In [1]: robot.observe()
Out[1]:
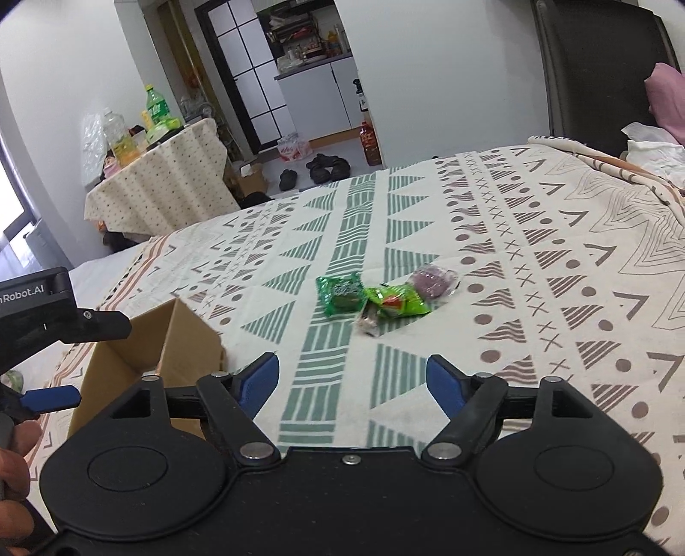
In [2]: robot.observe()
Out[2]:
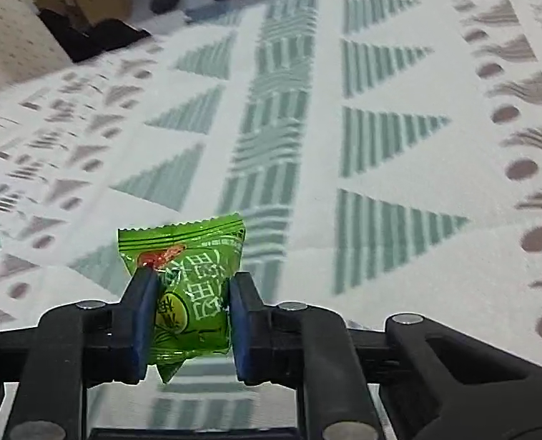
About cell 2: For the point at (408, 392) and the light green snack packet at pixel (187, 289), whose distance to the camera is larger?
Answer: the light green snack packet at pixel (187, 289)
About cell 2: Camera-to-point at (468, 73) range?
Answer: about 32.8 cm
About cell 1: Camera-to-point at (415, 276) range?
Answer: about 33.7 cm
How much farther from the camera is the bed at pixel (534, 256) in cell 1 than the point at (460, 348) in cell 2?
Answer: 23.8 cm
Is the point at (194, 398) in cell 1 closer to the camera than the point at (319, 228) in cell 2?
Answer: yes
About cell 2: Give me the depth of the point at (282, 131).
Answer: about 36.4 cm
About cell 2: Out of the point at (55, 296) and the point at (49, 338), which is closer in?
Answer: the point at (49, 338)
